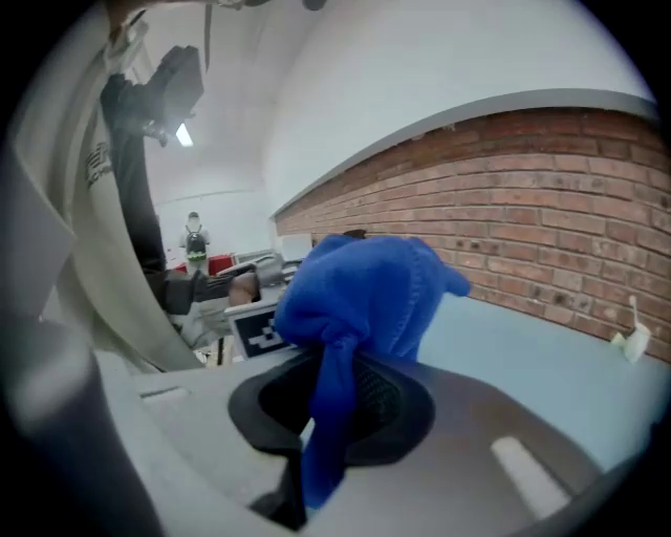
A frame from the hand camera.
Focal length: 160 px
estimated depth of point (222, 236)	2883 mm
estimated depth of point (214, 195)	2651 mm
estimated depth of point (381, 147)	654 mm
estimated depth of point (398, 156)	658 mm
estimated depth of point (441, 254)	606 mm
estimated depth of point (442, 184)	528 mm
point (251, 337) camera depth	123 mm
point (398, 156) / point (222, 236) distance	3509 mm
